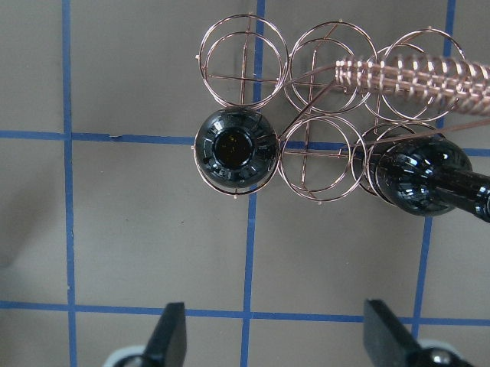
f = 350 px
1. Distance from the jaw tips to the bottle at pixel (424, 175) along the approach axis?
13.3 centimetres
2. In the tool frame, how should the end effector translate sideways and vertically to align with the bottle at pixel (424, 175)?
13.2 centimetres right, 5.3 centimetres up
